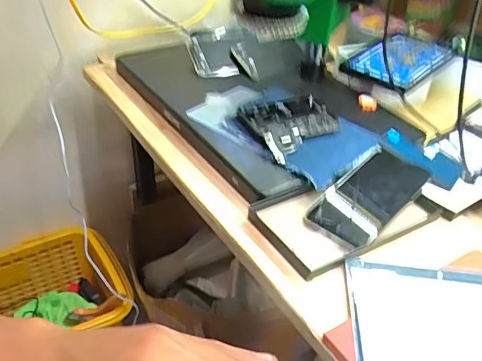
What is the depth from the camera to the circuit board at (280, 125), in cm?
52.0
